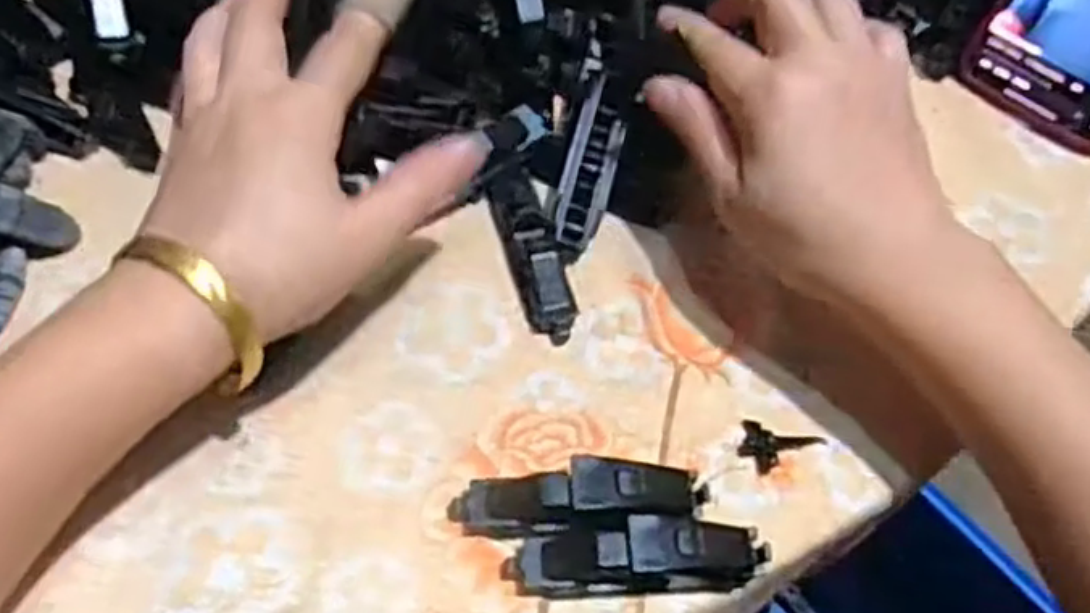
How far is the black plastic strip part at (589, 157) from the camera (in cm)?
39.8
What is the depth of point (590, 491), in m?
0.32
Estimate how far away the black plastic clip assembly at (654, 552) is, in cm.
31.9
